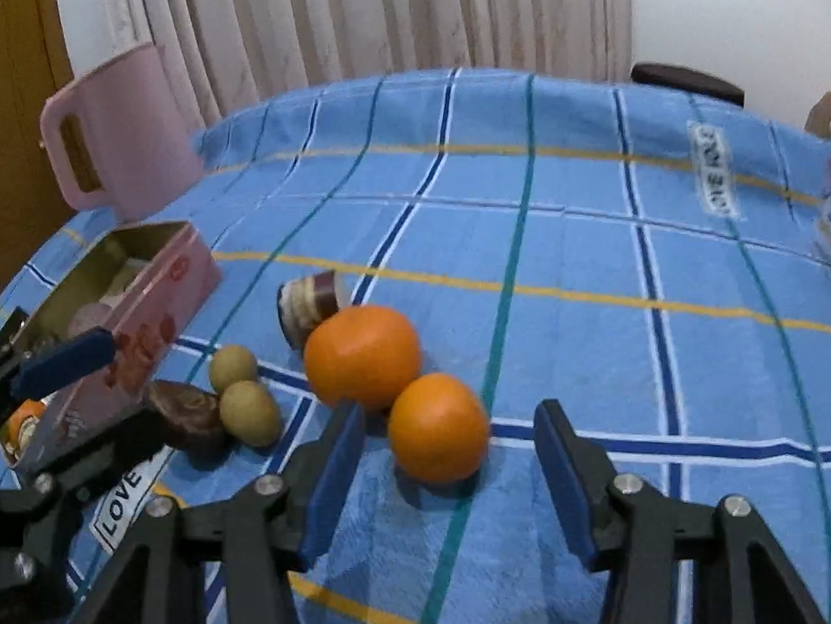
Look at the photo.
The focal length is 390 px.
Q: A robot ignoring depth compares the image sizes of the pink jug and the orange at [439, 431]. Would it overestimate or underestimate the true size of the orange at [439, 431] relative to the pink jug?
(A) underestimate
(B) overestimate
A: B
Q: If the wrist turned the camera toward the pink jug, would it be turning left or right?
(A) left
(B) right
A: A
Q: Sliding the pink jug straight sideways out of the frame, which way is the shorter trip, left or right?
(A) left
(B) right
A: A
